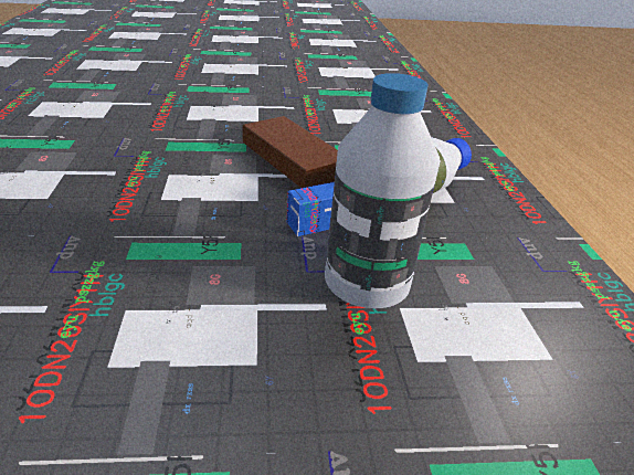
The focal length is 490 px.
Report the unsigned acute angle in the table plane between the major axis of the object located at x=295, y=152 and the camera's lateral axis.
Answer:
About 54 degrees
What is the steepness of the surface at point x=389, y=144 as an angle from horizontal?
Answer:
About 58 degrees
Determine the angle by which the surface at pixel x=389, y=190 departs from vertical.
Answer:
About 0 degrees
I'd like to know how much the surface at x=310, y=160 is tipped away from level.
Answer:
About 0 degrees
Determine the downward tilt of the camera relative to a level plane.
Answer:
About 36 degrees
